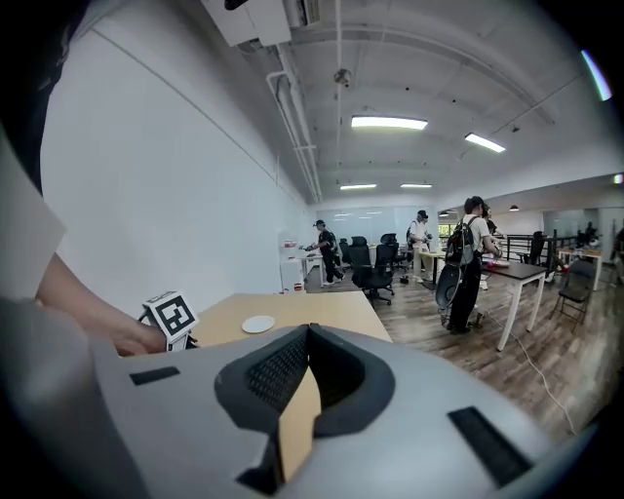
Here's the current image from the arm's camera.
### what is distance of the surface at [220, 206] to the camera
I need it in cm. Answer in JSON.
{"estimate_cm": 99.2}

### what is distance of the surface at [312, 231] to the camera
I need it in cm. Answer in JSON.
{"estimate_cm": 517.0}

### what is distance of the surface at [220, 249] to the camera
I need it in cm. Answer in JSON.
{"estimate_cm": 99.0}

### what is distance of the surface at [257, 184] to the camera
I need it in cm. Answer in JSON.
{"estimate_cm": 158.9}

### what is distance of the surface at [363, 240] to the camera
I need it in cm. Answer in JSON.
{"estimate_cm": 241.6}

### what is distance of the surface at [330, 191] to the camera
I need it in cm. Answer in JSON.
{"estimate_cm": 488.1}

